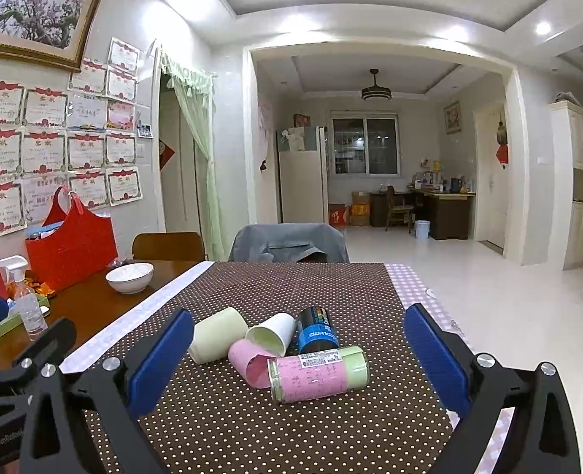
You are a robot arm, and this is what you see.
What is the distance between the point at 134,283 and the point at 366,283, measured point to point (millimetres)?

Around 677 millimetres.

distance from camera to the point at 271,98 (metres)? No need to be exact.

The camera is 3.56 metres from the point at 271,98.

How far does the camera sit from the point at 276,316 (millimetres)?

459 millimetres or so.

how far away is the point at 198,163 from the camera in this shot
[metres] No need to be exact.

Roughly 2.42 metres.

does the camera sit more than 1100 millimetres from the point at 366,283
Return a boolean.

false

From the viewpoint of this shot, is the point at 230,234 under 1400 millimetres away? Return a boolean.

false

